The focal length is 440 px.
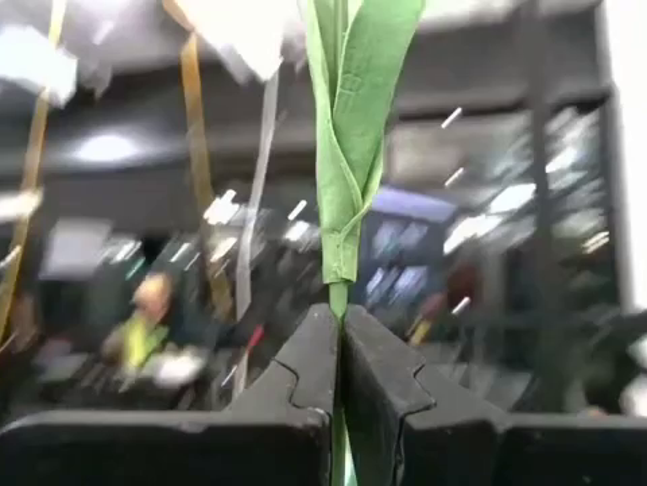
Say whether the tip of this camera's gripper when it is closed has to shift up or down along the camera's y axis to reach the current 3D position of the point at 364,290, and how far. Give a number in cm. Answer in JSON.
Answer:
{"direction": "down", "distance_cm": 9.9}

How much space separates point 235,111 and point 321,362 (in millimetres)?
3411

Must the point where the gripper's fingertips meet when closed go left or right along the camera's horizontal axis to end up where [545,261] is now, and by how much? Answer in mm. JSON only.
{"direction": "right", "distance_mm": 315}

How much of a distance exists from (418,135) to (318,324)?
323.7 cm

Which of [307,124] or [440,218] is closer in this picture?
[440,218]

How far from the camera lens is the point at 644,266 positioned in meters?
2.56

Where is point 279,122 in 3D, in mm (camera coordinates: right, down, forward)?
(-326, -882, 3185)

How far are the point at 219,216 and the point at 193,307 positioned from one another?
0.71 meters

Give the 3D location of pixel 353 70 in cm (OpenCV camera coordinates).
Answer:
(0.7, -4.0, 10.2)

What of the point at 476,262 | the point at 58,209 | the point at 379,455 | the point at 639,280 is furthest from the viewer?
the point at 58,209

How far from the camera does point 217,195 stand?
3301 millimetres

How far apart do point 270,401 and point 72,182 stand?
159.48 inches

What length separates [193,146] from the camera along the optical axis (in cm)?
334.0

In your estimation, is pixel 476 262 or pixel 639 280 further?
pixel 476 262

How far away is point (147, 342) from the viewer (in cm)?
257.1

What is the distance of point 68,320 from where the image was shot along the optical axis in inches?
130.24

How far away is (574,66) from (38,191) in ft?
13.36

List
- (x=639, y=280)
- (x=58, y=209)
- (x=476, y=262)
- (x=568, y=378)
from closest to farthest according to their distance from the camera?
(x=568, y=378)
(x=639, y=280)
(x=476, y=262)
(x=58, y=209)

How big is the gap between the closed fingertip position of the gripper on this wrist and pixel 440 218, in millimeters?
1280

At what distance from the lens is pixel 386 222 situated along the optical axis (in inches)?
44.67

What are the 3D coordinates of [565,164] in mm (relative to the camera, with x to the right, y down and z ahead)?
(1627, -532, 3021)

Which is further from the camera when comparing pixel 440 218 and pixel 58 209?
pixel 58 209

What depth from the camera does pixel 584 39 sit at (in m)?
2.78

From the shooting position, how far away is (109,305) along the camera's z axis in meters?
3.32

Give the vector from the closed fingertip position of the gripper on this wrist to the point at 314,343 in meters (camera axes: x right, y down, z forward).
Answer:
(-0.006, -0.002, -0.029)

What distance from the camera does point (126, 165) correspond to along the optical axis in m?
3.43

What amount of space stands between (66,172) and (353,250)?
13.335 ft
